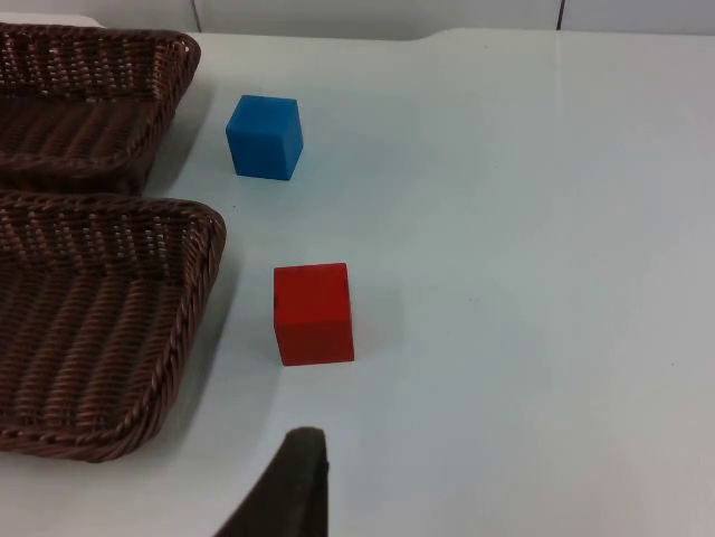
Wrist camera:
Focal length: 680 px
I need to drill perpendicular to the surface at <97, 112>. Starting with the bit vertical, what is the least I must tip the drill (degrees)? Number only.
3
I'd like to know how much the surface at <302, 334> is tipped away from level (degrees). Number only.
88
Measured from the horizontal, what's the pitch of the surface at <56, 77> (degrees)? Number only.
71
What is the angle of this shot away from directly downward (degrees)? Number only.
42
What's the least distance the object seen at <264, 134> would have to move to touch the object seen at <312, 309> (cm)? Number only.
14.4
